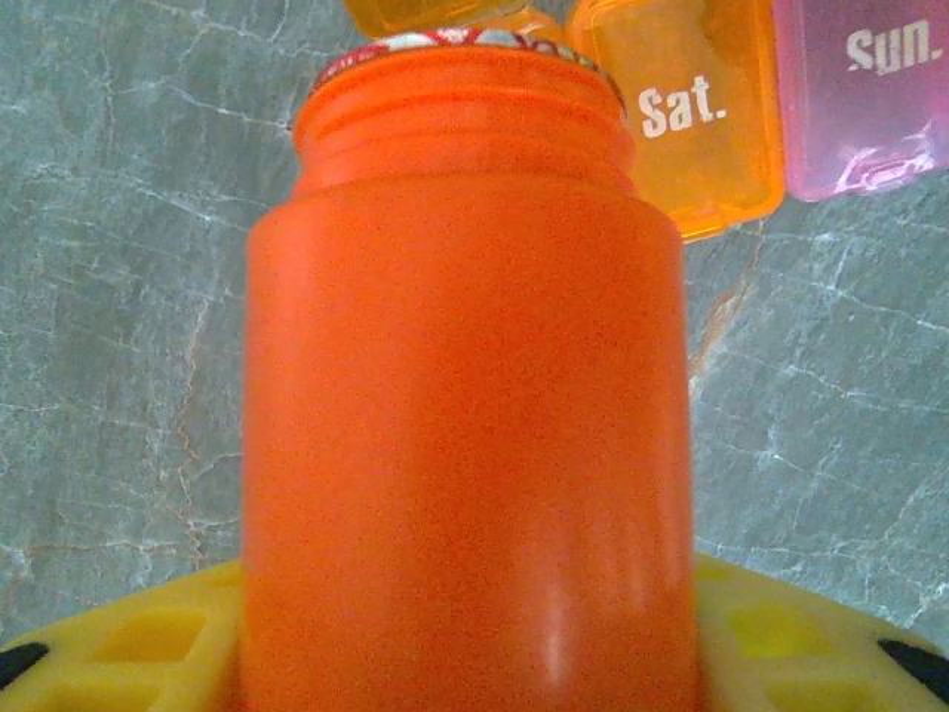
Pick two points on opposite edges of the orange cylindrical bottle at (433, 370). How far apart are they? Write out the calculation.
Real span ~ 4.9 cm
Endpoints: (246, 370), (684, 370)
Span in the image = 684 - 246 = 438 px
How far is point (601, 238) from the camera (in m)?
0.059
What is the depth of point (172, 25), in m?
0.108
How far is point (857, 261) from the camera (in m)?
0.117
